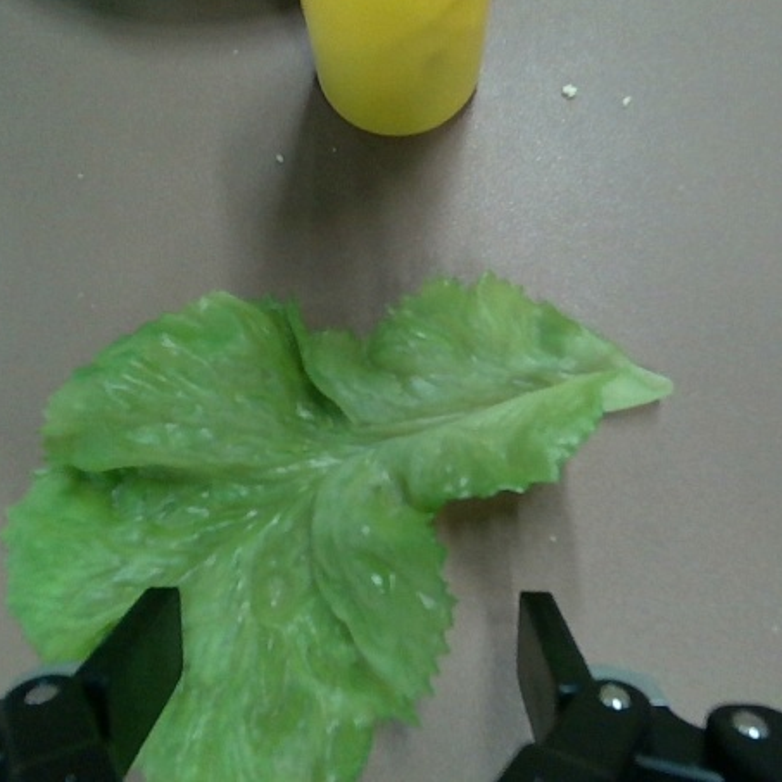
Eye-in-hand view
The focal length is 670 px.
<question>Work out where to send the fingers, relative to themselves, to reach the ruffled green lettuce leaf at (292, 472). Use inches. Positive means right and down and forward.</question>
<answer>[-0.6, -1.4, 0.2]</answer>
<question>up or down in the cam view to aim at the yellow squeeze bottle</question>
<answer>up</answer>
<question>Where is the yellow squeeze bottle left-right relative to the gripper fingers, and how far in inches? Count right as positive.</question>
<answer>0.4</answer>
